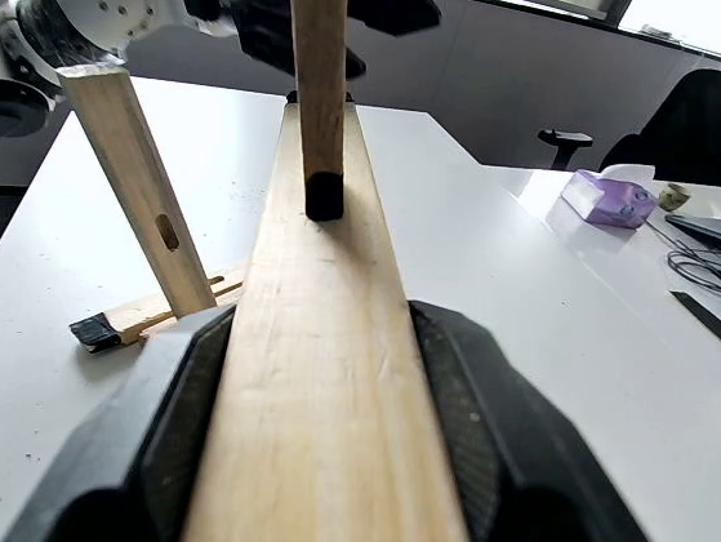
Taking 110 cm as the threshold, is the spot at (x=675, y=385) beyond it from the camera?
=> No.
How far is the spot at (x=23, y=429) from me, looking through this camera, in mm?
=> The depth is 271 mm.
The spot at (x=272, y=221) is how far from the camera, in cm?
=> Its depth is about 11.2 cm.
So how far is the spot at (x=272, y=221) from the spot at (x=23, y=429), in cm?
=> That's roughly 30.6 cm.
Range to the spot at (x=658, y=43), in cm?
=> Looks like 158.3 cm.
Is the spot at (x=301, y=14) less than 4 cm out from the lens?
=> No.
